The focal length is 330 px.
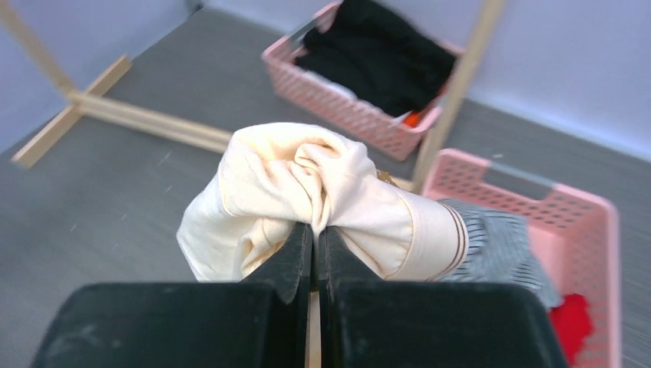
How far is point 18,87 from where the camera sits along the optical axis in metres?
0.573

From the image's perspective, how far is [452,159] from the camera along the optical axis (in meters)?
0.432

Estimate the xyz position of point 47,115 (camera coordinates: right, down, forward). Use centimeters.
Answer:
(-51.4, -13.7, 61.5)

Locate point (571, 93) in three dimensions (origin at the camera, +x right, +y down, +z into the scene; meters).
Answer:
(0.409, -0.154, 0.537)

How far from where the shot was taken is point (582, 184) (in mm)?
498

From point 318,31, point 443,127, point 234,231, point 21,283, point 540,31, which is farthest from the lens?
point 318,31

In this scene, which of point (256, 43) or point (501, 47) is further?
point (256, 43)

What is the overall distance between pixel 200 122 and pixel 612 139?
69.6cm

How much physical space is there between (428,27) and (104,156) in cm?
58.9

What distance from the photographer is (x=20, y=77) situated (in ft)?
1.869

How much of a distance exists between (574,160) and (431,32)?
0.315 metres

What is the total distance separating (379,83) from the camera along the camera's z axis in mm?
527

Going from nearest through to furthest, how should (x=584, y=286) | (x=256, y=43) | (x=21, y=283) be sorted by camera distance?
(x=584, y=286)
(x=21, y=283)
(x=256, y=43)

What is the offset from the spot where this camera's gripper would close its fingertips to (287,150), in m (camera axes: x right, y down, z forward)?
(-0.013, -0.036, 0.006)

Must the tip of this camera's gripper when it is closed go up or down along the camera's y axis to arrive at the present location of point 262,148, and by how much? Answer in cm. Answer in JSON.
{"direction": "up", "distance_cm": 3.7}

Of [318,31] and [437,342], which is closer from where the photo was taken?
[437,342]

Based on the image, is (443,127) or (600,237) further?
(600,237)

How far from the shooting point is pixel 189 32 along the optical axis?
0.723 metres

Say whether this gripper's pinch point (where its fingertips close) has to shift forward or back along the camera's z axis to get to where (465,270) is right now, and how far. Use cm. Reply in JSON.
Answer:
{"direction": "forward", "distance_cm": 17.3}

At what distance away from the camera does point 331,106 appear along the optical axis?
0.528 meters

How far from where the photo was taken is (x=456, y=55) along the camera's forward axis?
532 millimetres

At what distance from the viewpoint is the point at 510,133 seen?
0.555 meters

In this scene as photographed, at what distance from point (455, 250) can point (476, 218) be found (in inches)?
7.91

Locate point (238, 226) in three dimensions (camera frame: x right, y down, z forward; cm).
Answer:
(-3.9, 1.8, 15.6)

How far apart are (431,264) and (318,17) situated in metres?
0.571

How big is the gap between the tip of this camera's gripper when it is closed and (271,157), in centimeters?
3.9

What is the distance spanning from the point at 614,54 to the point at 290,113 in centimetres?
49.1
